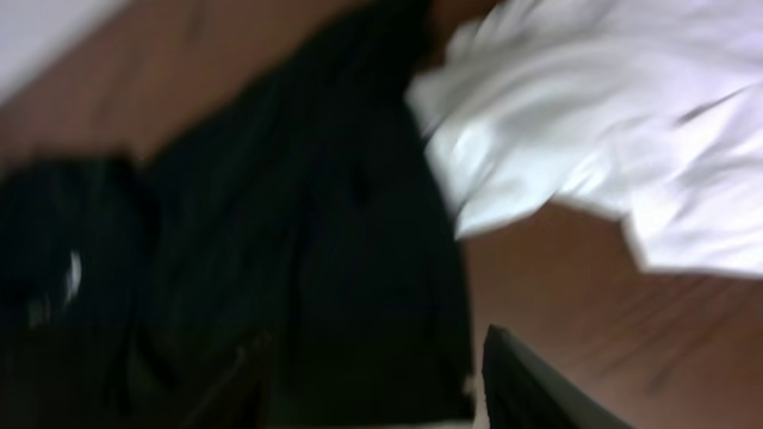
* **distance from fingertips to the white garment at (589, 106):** 244 millimetres
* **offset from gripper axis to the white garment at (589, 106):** right: 142 millimetres, up: 29 millimetres
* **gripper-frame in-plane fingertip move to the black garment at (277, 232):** left: 87 millimetres, down: 80 millimetres
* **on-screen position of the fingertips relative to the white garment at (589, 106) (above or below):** below
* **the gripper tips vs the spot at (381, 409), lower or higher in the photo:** higher
